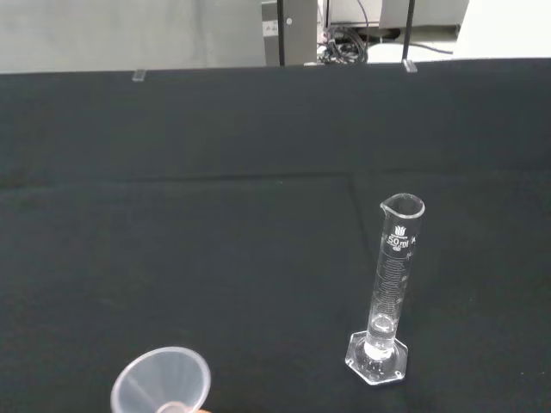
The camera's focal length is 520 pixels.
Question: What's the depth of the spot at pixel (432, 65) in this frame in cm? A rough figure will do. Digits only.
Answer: 97

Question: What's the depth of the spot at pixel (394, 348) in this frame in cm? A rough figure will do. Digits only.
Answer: 51

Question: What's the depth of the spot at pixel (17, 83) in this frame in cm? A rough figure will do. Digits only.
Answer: 95

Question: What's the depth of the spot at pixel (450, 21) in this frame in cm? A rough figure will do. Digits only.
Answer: 226

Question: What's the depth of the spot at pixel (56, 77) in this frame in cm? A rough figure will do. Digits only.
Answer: 96

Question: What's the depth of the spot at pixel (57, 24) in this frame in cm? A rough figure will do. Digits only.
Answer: 188

